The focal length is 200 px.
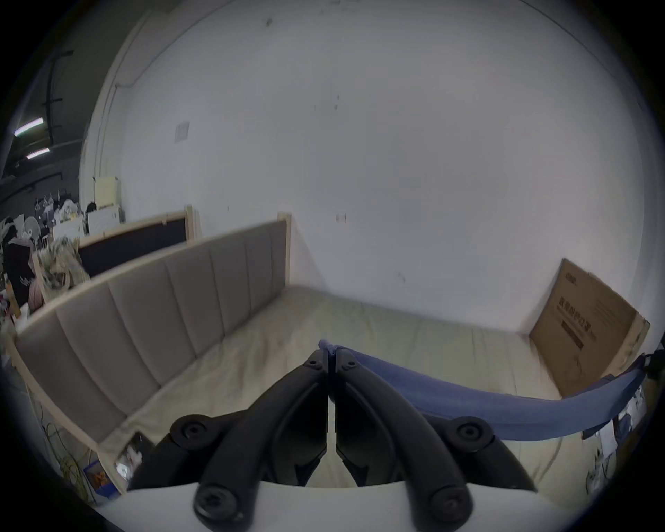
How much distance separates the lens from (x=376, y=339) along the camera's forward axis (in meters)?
0.709

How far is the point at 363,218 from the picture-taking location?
2.822 ft

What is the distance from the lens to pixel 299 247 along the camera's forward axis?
100.0 centimetres

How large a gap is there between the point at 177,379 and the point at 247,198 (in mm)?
938

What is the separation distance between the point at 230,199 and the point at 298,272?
0.604 metres

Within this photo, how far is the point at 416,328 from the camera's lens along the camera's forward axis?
0.792m

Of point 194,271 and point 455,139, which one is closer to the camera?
point 194,271

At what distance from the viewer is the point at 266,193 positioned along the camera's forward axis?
3.134 feet

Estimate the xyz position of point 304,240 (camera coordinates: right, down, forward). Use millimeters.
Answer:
(-143, -133, 980)

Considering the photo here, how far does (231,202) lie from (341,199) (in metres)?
0.674

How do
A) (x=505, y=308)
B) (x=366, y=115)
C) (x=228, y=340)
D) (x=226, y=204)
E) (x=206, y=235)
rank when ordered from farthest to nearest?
(x=206, y=235) > (x=226, y=204) > (x=505, y=308) > (x=366, y=115) > (x=228, y=340)

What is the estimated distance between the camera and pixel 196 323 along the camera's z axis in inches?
19.46

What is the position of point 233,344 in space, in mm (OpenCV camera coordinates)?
(-345, 269, 592)

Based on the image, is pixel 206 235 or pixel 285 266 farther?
pixel 206 235

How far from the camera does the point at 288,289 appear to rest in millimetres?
1025

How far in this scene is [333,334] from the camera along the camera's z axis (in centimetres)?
71.7

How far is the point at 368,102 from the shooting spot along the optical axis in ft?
2.193

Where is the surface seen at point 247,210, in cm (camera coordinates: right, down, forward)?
(-48.7, -32.3, 102.2)

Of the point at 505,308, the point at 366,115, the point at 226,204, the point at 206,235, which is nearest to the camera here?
the point at 366,115

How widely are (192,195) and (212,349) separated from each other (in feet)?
3.783

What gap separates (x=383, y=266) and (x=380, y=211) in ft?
0.842

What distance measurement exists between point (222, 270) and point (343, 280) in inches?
22.98
